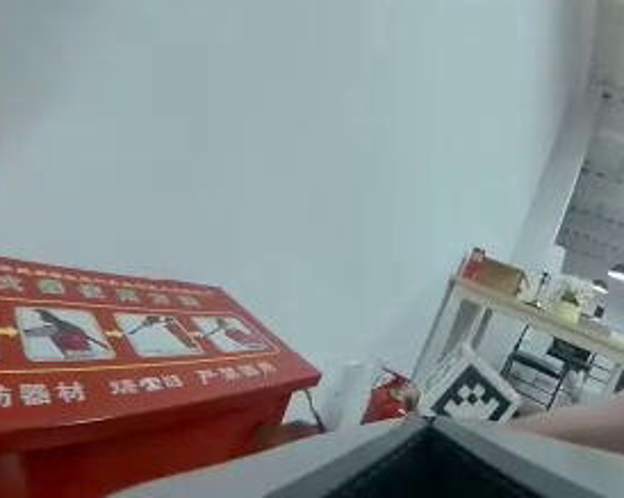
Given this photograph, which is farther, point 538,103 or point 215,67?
point 538,103

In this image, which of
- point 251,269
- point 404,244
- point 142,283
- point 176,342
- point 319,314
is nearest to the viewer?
point 176,342

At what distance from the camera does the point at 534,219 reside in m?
1.866

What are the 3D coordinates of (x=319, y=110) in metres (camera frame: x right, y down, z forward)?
(0.004, -0.197, 0.488)

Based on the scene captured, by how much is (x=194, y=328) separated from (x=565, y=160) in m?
2.381

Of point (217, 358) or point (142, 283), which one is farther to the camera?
point (142, 283)

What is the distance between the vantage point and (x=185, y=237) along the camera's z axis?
419 millimetres

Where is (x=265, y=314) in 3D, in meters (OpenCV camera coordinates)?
(-0.075, 0.102, 0.557)

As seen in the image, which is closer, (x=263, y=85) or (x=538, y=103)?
(x=263, y=85)

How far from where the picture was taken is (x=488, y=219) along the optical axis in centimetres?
127.6

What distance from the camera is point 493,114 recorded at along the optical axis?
91.8 centimetres

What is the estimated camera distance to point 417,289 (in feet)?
3.261

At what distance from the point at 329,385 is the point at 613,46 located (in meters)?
2.643

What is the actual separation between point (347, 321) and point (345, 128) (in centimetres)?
41.2

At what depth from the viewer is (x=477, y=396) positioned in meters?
0.240

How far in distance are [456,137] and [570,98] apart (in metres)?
1.704

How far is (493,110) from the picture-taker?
916 millimetres

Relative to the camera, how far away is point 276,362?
13.01 inches

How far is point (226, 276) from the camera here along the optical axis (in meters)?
0.480

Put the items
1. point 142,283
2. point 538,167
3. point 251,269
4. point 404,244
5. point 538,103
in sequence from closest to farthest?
1. point 142,283
2. point 251,269
3. point 404,244
4. point 538,103
5. point 538,167

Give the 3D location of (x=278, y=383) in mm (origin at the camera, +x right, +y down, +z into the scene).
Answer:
(-32, 114, 296)

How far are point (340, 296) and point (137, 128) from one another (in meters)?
0.475

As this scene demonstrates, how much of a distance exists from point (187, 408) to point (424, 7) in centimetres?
68.1
